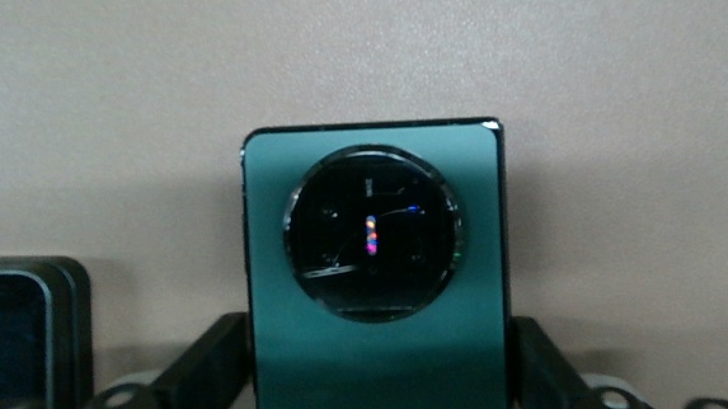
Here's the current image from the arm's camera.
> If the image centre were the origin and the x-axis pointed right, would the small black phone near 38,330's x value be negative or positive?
negative
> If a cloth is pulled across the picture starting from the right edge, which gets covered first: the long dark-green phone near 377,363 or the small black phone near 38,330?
the long dark-green phone
